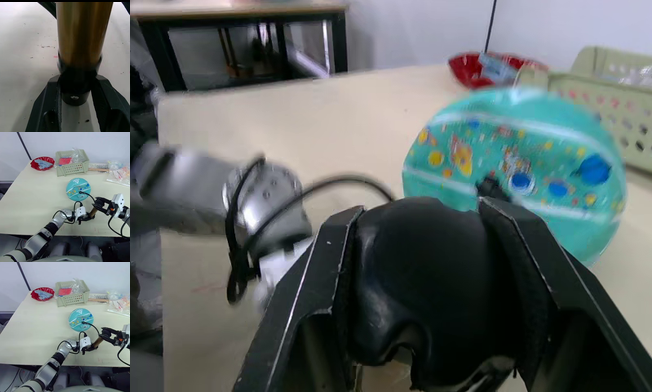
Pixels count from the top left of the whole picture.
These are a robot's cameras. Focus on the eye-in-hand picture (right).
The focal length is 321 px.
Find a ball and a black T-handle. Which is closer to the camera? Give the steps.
Ball: pixel (521, 163), depth ~ 23.7 cm
Black T-handle: pixel (430, 286), depth ~ 6.6 cm
Compare the depths: 6.6 < 23.7
Answer: black T-handle
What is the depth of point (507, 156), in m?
0.243
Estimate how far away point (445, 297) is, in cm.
6.5
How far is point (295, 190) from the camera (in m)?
0.253
